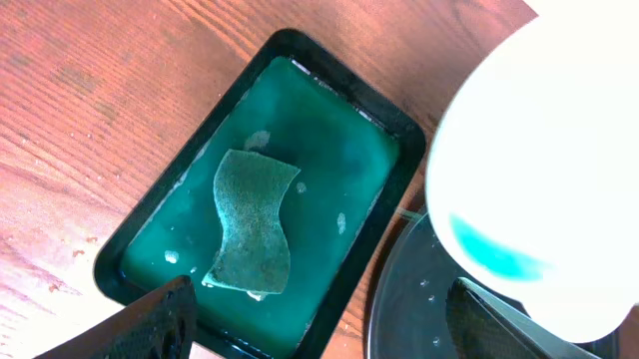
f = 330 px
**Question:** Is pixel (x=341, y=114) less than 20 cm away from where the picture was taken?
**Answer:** no

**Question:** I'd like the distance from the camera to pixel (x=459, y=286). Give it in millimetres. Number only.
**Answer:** 90

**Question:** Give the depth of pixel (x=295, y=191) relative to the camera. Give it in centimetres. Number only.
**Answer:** 31.5

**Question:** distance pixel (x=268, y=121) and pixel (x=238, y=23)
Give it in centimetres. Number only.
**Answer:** 10.5

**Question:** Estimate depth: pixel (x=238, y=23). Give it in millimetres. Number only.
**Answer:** 323

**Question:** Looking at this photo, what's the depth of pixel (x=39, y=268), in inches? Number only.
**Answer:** 9.6

